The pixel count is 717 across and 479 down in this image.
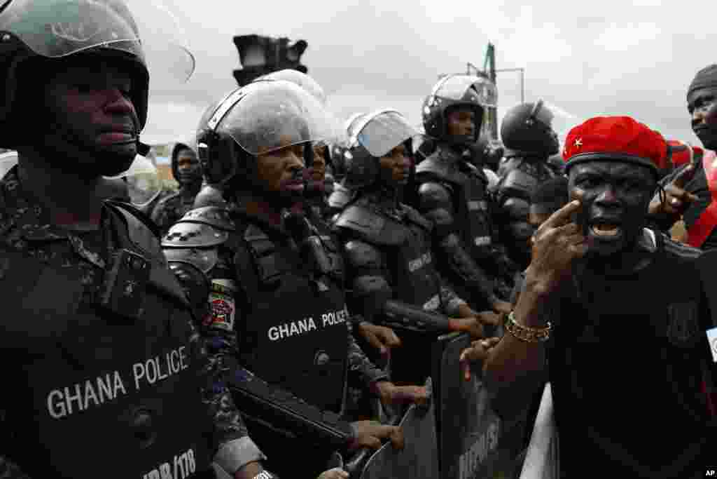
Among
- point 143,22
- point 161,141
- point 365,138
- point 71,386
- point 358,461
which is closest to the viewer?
point 71,386

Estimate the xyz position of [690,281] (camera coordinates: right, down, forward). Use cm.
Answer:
(110, 14, 221)

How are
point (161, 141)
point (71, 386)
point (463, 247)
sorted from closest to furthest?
1. point (71, 386)
2. point (161, 141)
3. point (463, 247)

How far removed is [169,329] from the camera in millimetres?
1741

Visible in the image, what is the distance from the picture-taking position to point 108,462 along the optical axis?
5.01 feet

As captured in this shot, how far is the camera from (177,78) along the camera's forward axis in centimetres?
215

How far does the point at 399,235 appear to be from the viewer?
4.24m

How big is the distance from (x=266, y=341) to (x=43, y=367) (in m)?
1.20

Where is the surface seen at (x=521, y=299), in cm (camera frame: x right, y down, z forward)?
(53, 20, 217)

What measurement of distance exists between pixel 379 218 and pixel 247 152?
1.62m

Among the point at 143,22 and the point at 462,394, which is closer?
the point at 143,22

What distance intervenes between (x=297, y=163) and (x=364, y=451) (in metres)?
1.21

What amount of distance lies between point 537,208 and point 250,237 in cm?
326

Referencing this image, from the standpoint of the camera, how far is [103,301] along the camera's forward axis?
60.6 inches

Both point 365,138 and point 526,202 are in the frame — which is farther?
point 526,202

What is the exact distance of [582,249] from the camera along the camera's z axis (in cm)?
215

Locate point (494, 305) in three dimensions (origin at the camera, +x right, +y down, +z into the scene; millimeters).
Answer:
(1061, 513, 5180)

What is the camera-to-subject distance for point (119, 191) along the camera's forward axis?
313cm

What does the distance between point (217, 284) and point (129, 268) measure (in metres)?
0.85

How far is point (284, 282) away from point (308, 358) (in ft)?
1.09

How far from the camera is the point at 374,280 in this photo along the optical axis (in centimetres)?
405

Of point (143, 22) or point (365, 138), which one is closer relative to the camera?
point (143, 22)

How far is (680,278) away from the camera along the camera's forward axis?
2.21 metres
